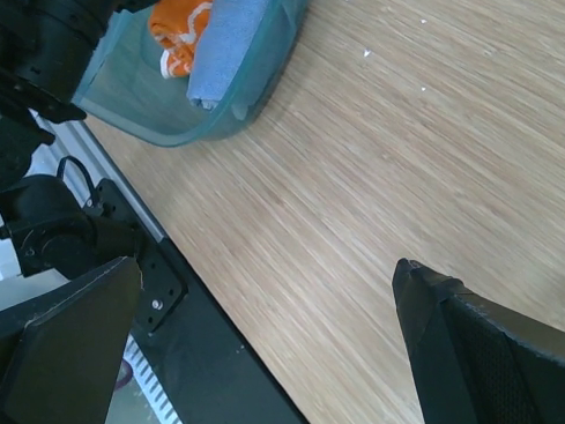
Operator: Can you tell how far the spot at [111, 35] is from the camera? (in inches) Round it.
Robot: 24 in
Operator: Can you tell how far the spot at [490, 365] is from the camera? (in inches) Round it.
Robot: 3 in
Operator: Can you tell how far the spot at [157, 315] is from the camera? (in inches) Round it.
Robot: 18 in
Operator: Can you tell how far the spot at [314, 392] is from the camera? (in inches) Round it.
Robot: 15 in
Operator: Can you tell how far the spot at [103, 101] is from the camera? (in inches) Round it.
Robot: 23 in
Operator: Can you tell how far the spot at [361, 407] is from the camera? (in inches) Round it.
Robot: 14 in
